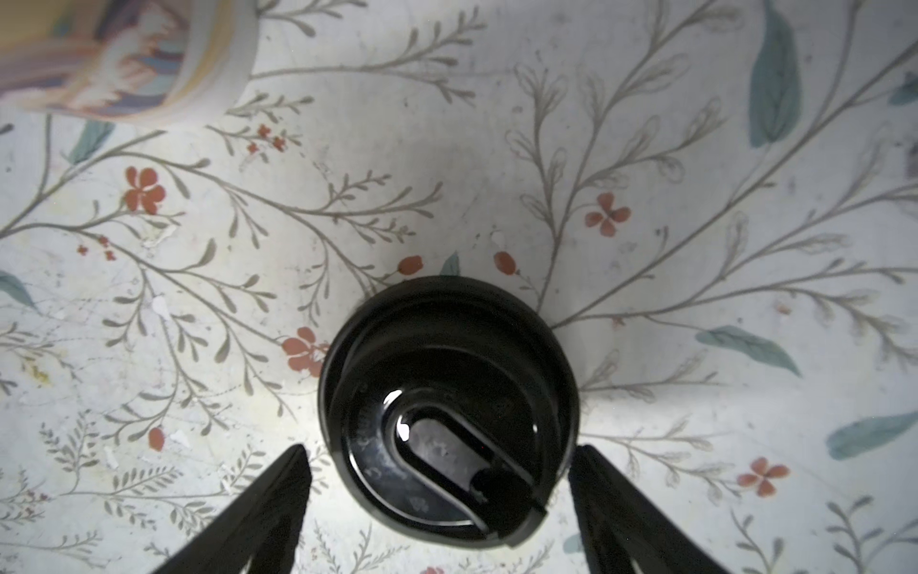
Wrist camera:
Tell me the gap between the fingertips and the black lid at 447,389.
21 millimeters
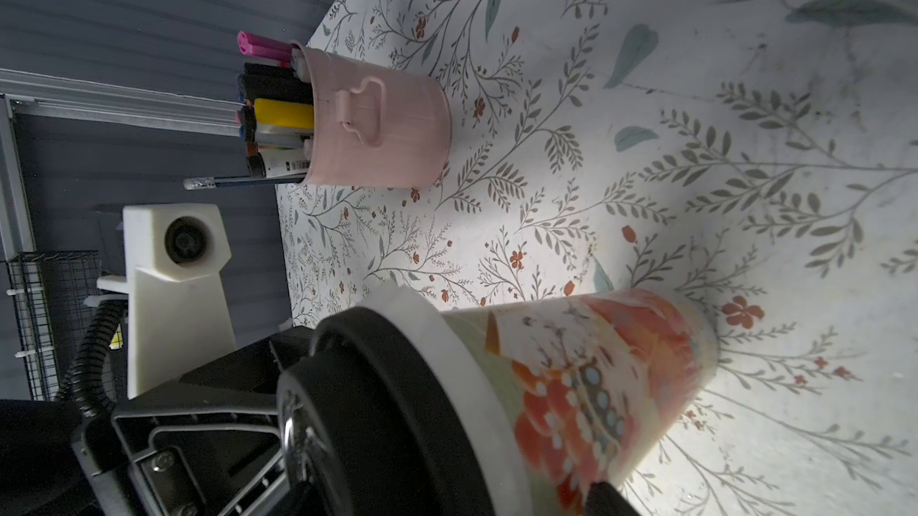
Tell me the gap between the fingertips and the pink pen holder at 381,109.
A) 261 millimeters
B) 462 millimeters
A)
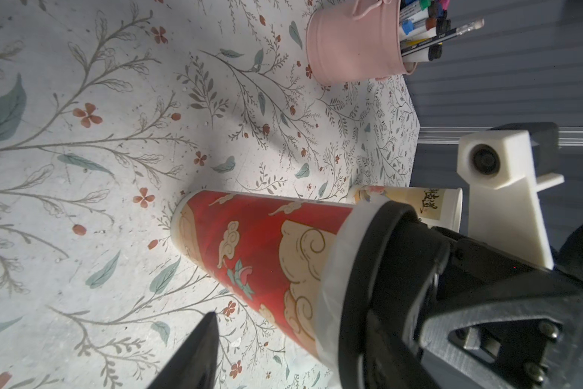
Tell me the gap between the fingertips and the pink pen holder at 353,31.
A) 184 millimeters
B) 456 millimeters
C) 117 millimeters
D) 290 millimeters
D)
